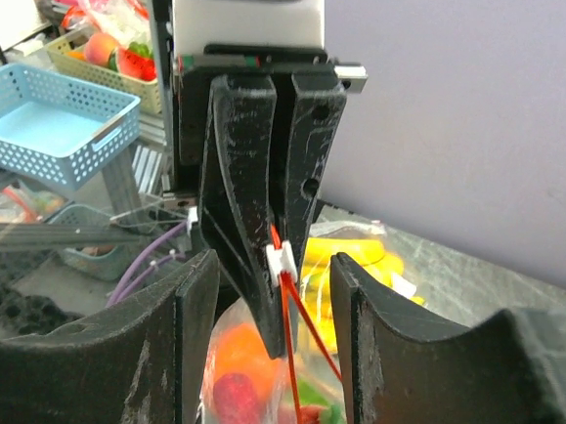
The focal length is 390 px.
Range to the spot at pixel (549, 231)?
~59.6 centimetres
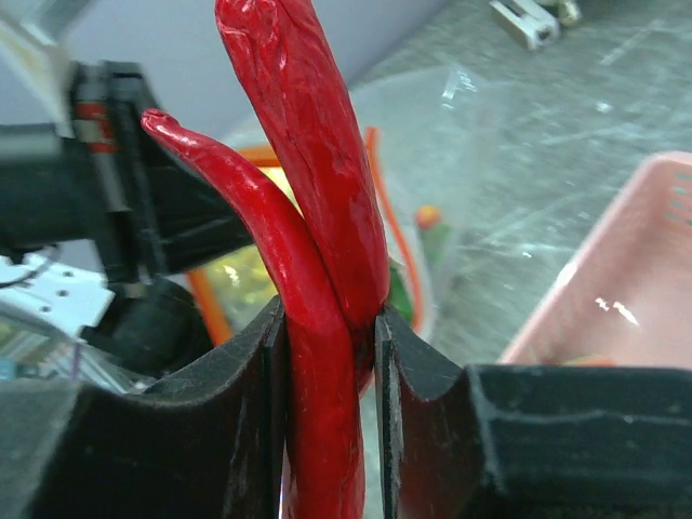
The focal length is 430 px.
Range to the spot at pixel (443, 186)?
~47.9 centimetres
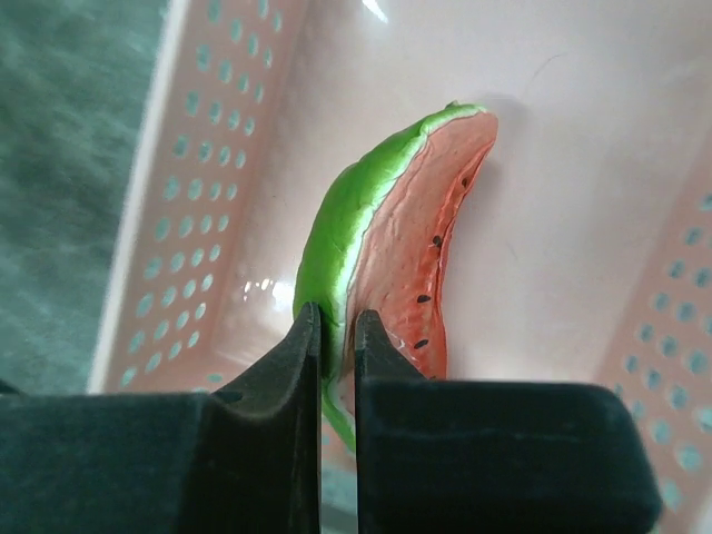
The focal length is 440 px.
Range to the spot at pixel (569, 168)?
~20.0 centimetres
